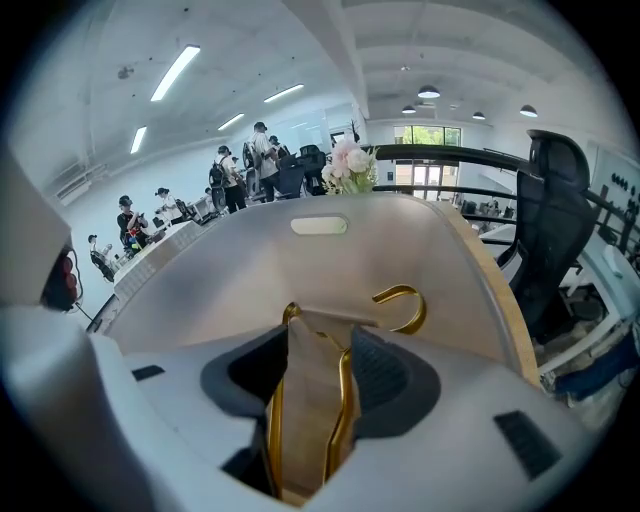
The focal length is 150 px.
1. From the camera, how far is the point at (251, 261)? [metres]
0.22 m
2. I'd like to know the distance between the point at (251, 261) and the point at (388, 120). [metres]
7.87 m
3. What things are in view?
A gold metal hanger, a table, pale flowers, a black mesh office chair, ceiling lights, several people and a gripper are in view.
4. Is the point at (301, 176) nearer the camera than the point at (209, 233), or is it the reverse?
The point at (209, 233)
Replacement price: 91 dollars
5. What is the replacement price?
91 dollars
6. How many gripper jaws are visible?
Two
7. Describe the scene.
A gripper is at a gold metal hanger over a smooth table in a bright, white-walled room. Several people stand in the background on the left, with pale flowers at the table's far edge. A black office chair is on the right, and a window lets in daylight at the back.
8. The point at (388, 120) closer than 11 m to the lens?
Yes
